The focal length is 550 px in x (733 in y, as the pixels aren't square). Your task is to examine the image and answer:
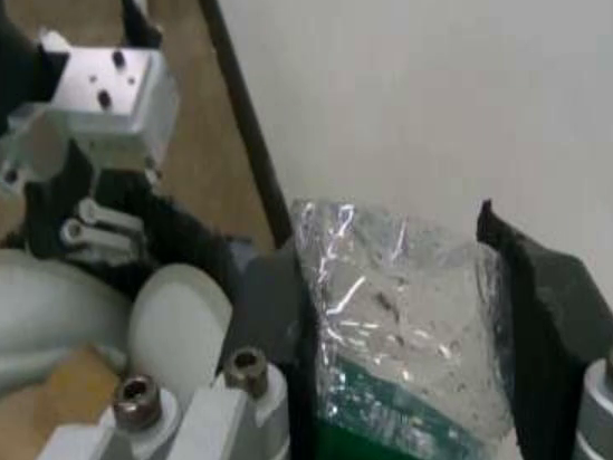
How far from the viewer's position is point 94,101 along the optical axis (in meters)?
0.29

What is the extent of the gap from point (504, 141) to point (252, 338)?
0.30 meters

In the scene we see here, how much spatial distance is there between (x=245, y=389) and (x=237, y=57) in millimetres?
802

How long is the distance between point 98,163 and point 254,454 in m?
0.27

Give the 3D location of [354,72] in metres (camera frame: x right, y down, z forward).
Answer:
(0.047, -0.113, 0.525)

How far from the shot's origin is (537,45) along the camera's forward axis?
315 millimetres

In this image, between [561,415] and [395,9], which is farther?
[395,9]

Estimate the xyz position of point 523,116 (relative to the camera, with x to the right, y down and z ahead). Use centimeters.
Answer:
(13.6, -5.3, 33.3)

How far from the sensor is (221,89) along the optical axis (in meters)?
0.85

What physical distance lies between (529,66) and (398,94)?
14.9 centimetres

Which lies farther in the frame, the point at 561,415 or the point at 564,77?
the point at 564,77

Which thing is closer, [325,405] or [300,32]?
[325,405]

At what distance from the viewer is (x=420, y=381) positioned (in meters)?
0.10

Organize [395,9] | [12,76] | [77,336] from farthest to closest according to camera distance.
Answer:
1. [395,9]
2. [77,336]
3. [12,76]

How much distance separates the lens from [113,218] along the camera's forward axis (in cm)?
33.3

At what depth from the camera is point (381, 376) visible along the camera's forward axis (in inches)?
3.73

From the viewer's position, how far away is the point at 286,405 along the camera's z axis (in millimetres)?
85

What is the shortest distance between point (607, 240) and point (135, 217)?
0.28 meters

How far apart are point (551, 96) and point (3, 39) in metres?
0.29

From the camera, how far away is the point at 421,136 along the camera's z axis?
438 mm

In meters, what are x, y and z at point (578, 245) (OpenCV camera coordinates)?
(0.160, 0.007, 0.306)

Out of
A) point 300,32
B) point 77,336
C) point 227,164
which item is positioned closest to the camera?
point 77,336

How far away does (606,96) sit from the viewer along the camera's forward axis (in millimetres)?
276
